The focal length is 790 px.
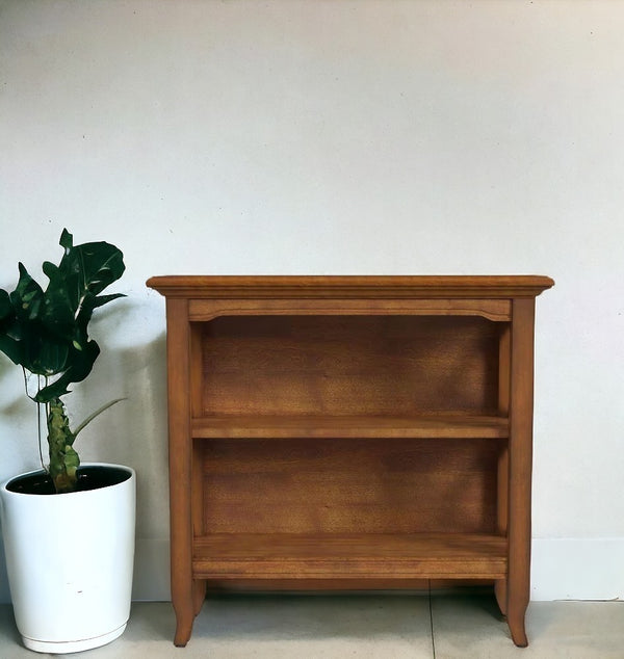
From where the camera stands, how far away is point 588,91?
224 cm

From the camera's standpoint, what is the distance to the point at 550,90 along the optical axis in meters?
2.24

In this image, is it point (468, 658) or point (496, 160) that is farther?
point (496, 160)

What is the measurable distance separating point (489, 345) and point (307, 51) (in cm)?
98

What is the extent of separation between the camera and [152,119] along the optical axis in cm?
225

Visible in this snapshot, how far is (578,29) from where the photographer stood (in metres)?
2.23

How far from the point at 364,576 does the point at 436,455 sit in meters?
0.43

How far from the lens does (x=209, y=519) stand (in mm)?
2254

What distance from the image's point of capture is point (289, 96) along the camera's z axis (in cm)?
224

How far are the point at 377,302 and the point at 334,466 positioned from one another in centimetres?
57

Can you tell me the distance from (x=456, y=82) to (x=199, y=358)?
3.48ft

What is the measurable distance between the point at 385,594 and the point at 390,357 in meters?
0.70

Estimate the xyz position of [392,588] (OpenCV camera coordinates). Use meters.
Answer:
(0.24, 0.76, 2.32)

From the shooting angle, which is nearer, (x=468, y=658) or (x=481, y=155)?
(x=468, y=658)

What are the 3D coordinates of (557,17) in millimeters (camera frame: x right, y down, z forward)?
(693, -881, 2227)

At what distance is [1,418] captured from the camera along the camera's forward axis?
2295 millimetres

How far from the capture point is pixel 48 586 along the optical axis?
1935 millimetres

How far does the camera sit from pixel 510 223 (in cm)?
226

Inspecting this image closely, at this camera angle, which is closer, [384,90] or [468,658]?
[468,658]

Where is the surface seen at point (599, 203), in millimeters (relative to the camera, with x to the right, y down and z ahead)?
(820, -360, 2254)

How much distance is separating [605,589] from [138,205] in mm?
1741
